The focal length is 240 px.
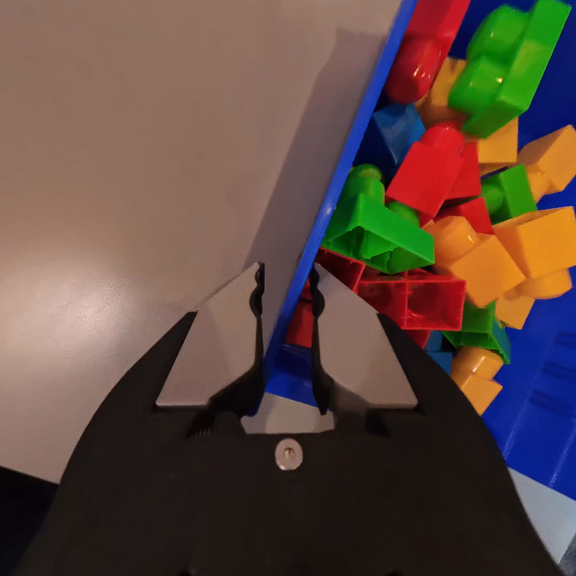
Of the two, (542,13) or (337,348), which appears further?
(542,13)

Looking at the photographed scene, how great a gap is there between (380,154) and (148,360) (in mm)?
189

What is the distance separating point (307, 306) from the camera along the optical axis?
0.169 metres

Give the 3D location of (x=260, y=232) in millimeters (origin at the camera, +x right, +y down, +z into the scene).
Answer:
(-22, -45, 193)

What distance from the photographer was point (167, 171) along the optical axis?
0.592 feet

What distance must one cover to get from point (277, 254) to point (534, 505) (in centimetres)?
37.7

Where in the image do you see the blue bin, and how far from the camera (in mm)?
(339, 174), 95 mm

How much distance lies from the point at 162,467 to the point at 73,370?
19.6 cm

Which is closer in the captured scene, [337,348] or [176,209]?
[337,348]

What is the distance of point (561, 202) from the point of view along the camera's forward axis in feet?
0.656

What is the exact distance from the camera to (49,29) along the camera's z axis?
0.533ft

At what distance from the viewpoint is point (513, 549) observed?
39 mm

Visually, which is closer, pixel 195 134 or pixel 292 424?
pixel 195 134

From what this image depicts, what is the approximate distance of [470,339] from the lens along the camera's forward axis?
0.624 ft

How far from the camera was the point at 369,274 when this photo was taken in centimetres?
16.4

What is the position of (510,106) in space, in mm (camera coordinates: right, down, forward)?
(130, -106, 141)

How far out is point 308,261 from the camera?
0.317 ft

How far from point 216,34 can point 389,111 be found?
13.8 centimetres
